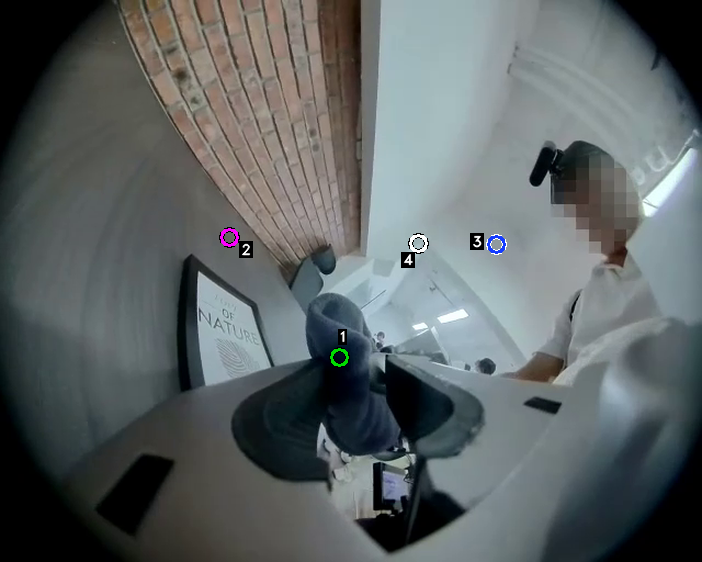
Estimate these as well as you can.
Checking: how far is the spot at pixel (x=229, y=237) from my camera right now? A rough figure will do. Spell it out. Thirty-nine centimetres
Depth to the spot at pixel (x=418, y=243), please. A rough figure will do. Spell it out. One hundred seventy centimetres
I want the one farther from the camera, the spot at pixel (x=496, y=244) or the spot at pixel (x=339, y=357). The spot at pixel (x=496, y=244)
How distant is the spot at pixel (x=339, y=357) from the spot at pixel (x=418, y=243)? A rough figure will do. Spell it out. One hundred eighty-one centimetres
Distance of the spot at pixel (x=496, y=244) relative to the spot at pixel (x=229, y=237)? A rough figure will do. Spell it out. Two hundred sixty-four centimetres
